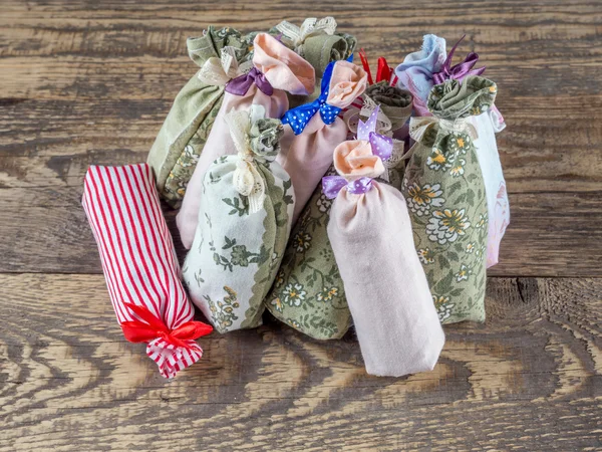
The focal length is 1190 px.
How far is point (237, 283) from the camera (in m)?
0.71
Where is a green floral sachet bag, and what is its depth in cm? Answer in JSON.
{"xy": [311, 242], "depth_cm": 71.8}
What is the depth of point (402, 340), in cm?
69.9
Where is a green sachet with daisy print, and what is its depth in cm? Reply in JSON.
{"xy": [449, 197], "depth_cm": 68.2}
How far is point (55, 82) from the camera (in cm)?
90.7
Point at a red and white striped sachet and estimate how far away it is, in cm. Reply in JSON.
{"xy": [140, 264], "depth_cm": 74.3}
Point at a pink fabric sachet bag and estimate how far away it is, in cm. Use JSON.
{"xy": [380, 263], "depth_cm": 67.1}
